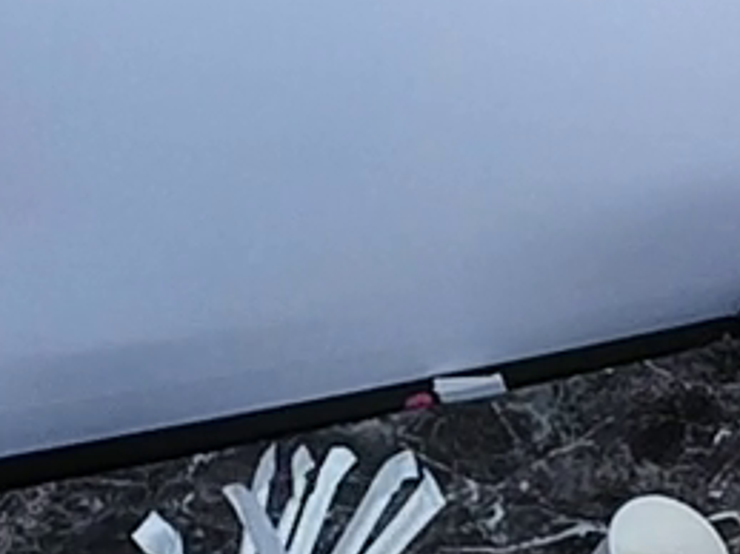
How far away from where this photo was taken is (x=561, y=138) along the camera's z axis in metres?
0.63

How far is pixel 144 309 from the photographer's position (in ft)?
1.92

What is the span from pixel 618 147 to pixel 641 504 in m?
0.24

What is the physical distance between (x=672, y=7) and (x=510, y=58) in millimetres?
117

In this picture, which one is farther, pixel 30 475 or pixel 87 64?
pixel 30 475

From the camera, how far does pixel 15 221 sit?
49.2 centimetres

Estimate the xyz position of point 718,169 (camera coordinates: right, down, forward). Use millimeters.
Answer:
(275, -87, 742)

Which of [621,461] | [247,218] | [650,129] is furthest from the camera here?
[621,461]

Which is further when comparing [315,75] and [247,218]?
[247,218]

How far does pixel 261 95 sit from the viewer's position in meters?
0.50

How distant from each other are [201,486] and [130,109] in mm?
276

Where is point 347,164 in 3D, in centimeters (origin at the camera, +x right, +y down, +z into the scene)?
(-1.3, -6.5, 56.9)

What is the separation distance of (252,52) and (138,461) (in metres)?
0.30

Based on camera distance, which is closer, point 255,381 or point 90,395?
point 90,395

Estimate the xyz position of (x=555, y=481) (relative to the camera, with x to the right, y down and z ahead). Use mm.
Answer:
(141, 156, 729)

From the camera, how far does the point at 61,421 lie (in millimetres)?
627

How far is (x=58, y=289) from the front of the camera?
54.3 centimetres

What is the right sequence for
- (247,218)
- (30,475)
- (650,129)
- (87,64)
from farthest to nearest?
1. (650,129)
2. (30,475)
3. (247,218)
4. (87,64)

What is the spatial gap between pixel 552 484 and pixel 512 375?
0.380 feet

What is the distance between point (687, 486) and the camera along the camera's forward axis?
76.4 cm

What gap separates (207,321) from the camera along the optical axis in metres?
0.62

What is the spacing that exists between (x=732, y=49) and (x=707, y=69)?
0.077ft

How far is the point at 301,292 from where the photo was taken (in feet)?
2.09
